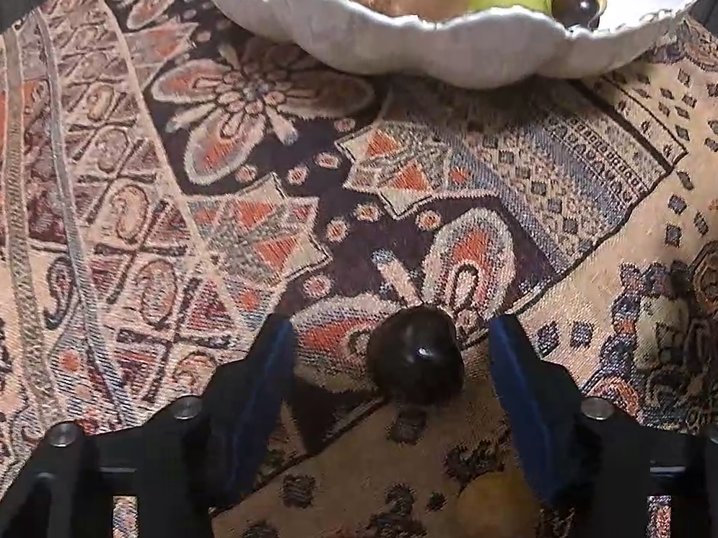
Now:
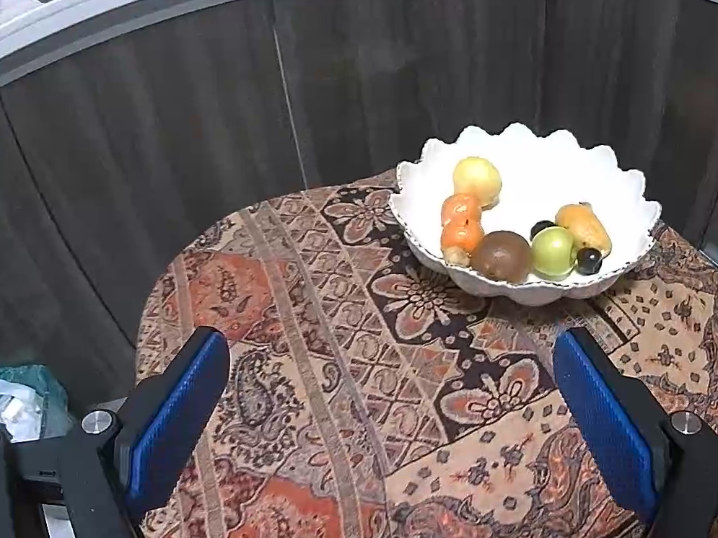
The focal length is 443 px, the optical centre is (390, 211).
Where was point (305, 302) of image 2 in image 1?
[42, 142]
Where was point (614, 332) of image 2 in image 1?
[644, 150]
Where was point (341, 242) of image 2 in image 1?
[121, 31]
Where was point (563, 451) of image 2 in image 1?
hidden
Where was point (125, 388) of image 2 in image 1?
out of view
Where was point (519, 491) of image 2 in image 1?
out of view
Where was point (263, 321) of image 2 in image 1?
out of view
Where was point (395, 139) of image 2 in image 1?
out of view
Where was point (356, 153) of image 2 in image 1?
out of view
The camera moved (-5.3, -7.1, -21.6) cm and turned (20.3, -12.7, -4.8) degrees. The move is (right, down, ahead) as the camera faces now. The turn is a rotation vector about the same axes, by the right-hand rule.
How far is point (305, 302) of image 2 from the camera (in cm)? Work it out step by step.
Match in image 1: (42, 142)
Lens distortion: too large to triangulate
Estimated depth ≈ 43.5 cm
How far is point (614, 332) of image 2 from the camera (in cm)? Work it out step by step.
Match in image 1: (644, 150)
Lens distortion: too large to triangulate
Estimated depth ≈ 36.2 cm
